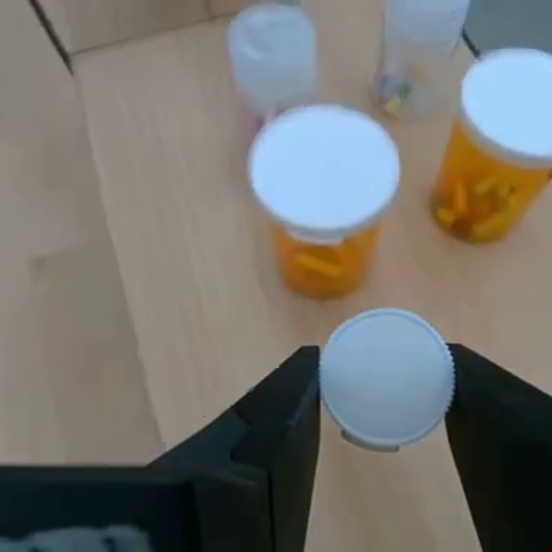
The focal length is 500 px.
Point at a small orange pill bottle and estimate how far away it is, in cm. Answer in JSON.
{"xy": [528, 121], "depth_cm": 15.5}
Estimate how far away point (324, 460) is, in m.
0.177
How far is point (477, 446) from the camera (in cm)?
8.3
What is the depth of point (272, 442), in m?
0.063
